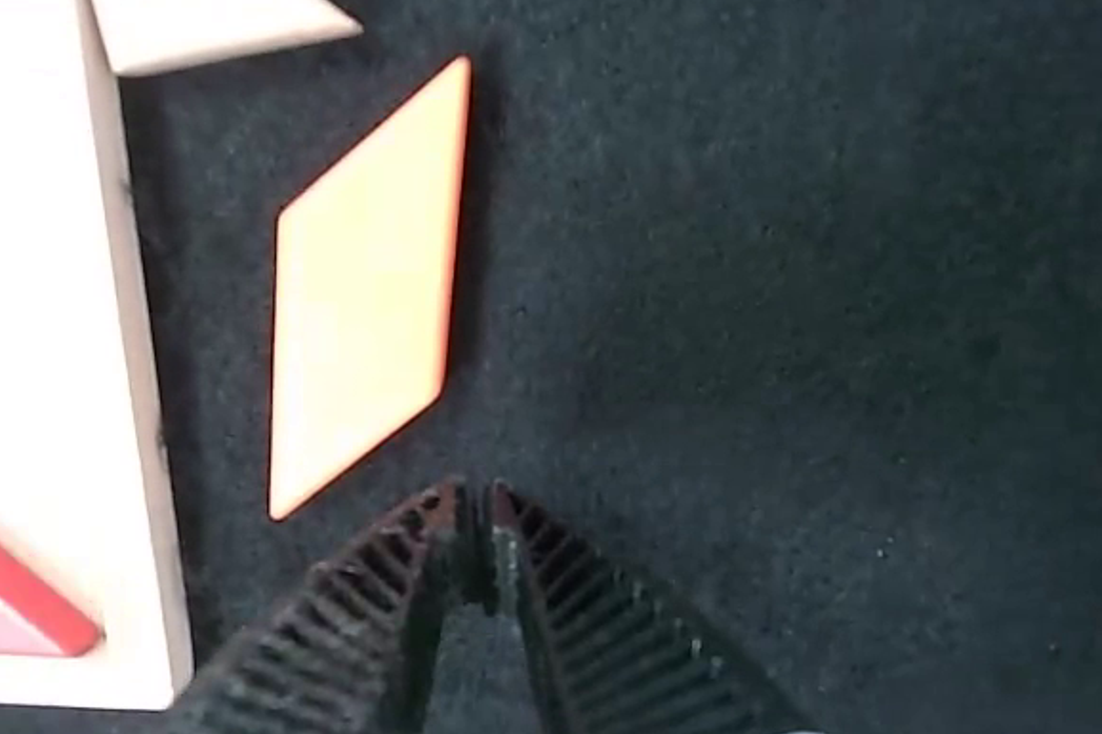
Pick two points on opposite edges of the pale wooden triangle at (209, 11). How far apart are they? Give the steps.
True size ≈ 3.5 cm
Edges: (94, 11), (344, 11)
Size in the image = 344 − 94 = 250 px
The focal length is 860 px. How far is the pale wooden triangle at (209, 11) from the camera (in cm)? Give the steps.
Depth = focal length × true size ÷ size in the image = 860 × 3.5 ÷ 250 = 12.0 cm
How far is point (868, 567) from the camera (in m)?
0.15
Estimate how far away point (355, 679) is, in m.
0.09
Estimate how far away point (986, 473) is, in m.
0.14
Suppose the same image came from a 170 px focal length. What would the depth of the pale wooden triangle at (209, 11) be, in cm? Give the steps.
Depth = focal length × true size ÷ size in the image = 170 × 3.5 ÷ 250 = 2.4 cm
